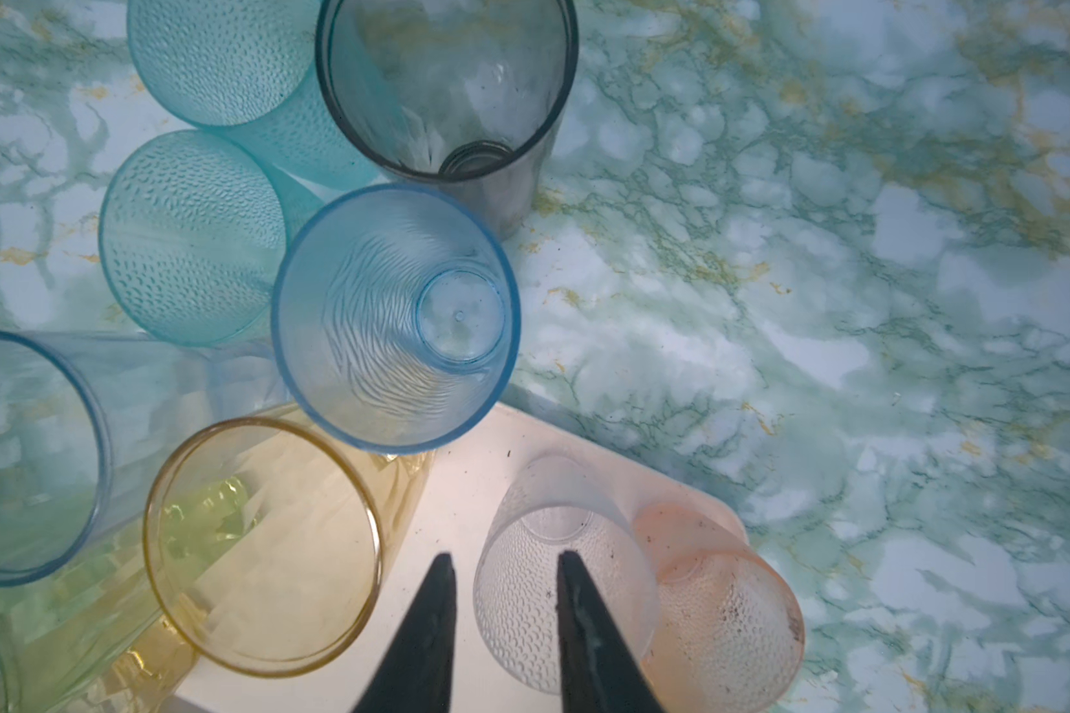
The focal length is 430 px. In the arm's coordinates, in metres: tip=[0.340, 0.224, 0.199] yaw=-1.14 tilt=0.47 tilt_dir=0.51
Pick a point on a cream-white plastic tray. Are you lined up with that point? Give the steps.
Cream-white plastic tray: at (220, 699)
Where the gripper would land: (511, 414)
Offset right in the picture: about -0.200 m
Offset up in the picture: about -0.184 m
Picture right, in the arm's axes = (cos(yaw), sin(yaw)) = (cos(-1.14), sin(-1.14)) = (0.418, -0.909)
Picture up, in the arm's axes = (-sin(yaw), cos(yaw)) = (0.909, 0.418)
Move = offset right * picture right + offset up * picture up = -0.200 * (0.418, -0.909) + (-0.184) * (0.909, 0.418) = (-0.251, 0.105) m
New position = tip + move = (0.340, 0.224) + (-0.251, 0.105) = (0.089, 0.329) m
Distance to move = sqrt((-0.251)^2 + 0.105^2) = 0.272 m
Lined up (within 0.02 m)? 0.272 >= 0.02, so no
